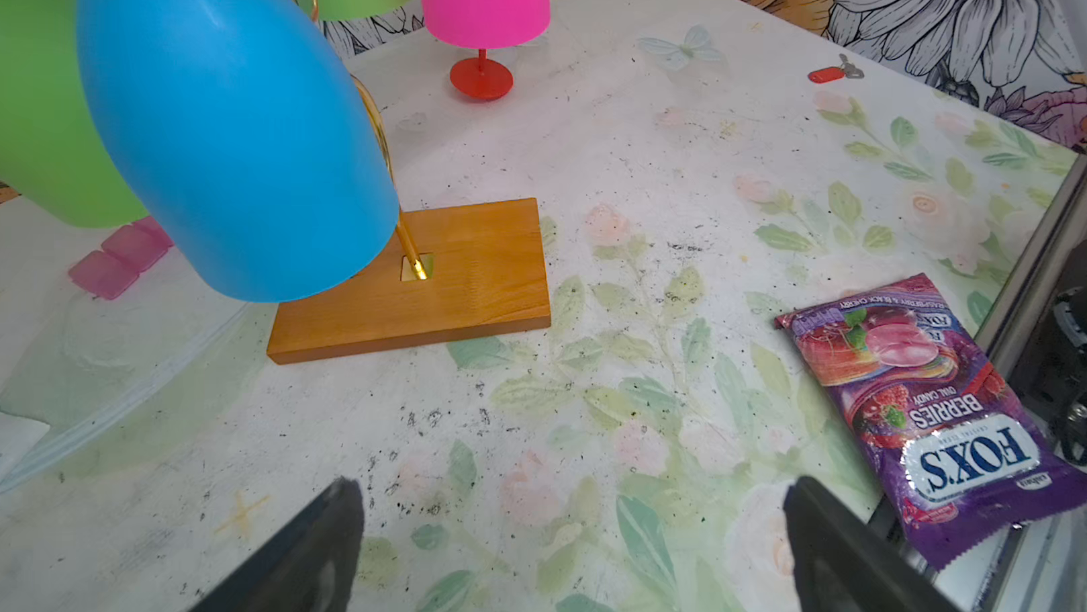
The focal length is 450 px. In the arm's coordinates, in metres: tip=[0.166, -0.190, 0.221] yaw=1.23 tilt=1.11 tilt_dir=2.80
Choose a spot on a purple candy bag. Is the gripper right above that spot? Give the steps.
Purple candy bag: at (938, 413)
Going straight down, the gripper lands at: (579, 576)
Error right in the picture ≈ 0.240 m
Error up in the picture ≈ 0.082 m
Picture right, in the arm's axes = (cos(yaw), sin(yaw)) = (cos(1.23), sin(1.23)) = (0.334, 0.942)
Picture up, in the arm's axes = (-sin(yaw), cos(yaw)) = (-0.942, 0.334)
Move = error right × picture right + error up × picture up = 0.240 × (0.334, 0.942) + 0.082 × (-0.942, 0.334) = (0.003, 0.253) m
Target = tip + move = (0.166, -0.190) + (0.003, 0.253) = (0.169, 0.063) m
Distance to move = √(0.003² + 0.253²) = 0.253 m
Lined up (within 0.02 m)? 0.253 ≥ 0.02, so no
